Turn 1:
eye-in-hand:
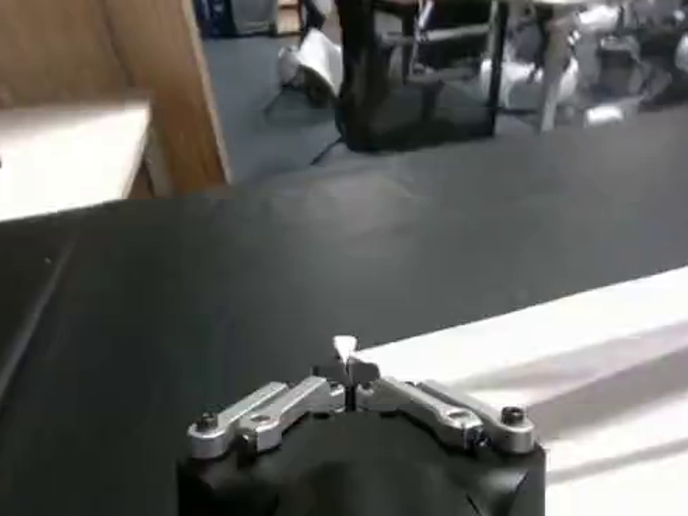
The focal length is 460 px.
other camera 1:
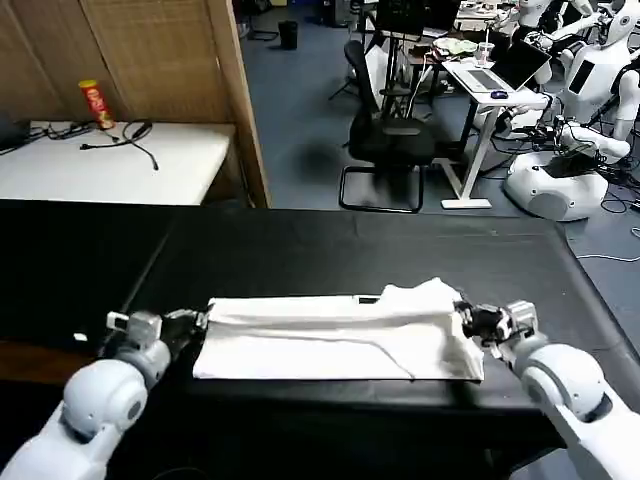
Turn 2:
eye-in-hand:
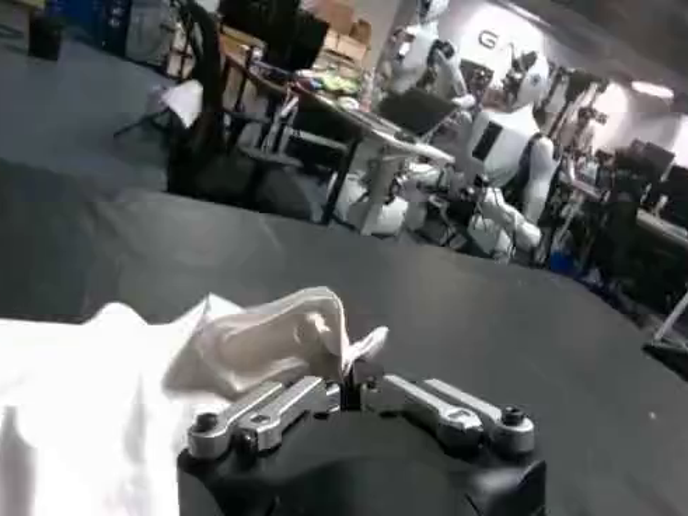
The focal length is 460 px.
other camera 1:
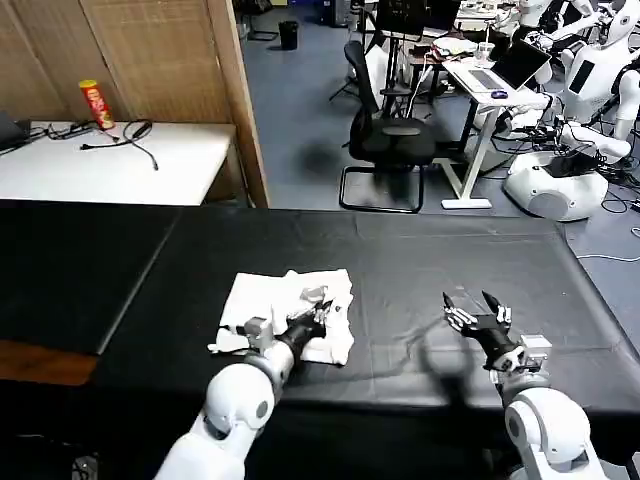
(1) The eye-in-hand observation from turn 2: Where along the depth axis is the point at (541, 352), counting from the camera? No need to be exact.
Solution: The depth of the point at (541, 352) is 531 millimetres.
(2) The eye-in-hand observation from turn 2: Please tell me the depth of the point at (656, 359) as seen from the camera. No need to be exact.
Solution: Relative to the camera, the point at (656, 359) sits at a depth of 638 millimetres.
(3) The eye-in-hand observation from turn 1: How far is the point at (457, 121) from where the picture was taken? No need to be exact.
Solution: The distance between the lens and the point at (457, 121) is 1679 millimetres.
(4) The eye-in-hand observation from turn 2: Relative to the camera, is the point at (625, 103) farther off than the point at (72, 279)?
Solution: yes
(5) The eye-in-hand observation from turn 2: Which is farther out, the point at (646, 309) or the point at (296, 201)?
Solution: Checking the point at (646, 309) against the point at (296, 201), the farther from the camera turns out to be the point at (646, 309).
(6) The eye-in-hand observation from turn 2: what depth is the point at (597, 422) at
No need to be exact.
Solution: From where the picture was taken, the point at (597, 422) is about 441 millimetres away.
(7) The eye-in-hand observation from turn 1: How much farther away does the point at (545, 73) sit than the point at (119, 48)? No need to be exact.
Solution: Relative to the point at (119, 48), the point at (545, 73) is further back by 616 millimetres.
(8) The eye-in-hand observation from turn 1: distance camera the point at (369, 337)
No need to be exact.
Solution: The scene depth at the point at (369, 337) is 361 millimetres.
